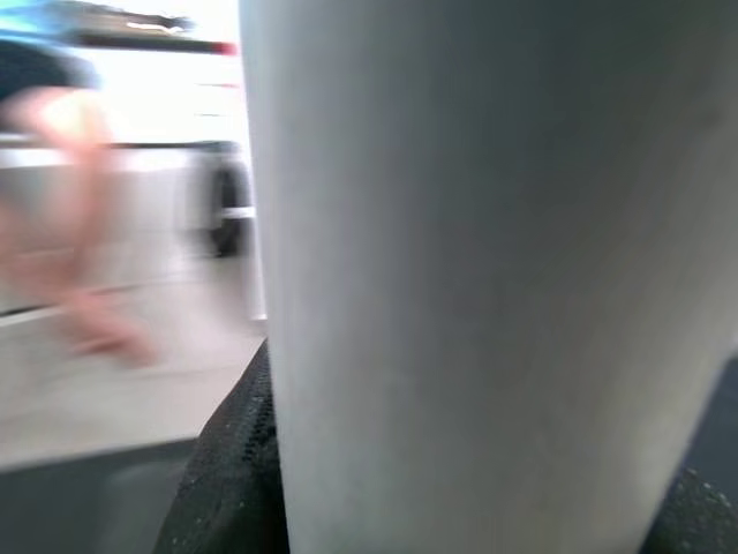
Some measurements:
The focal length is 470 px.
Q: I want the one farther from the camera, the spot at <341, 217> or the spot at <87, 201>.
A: The spot at <87, 201>
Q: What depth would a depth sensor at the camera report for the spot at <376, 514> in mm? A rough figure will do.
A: Around 62 millimetres
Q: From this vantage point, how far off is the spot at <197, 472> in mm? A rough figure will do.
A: Around 62 millimetres
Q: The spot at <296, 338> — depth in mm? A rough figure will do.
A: Around 59 millimetres
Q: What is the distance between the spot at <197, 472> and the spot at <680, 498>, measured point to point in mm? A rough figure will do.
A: Around 66 millimetres
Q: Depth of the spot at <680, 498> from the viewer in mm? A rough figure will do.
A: Around 64 millimetres
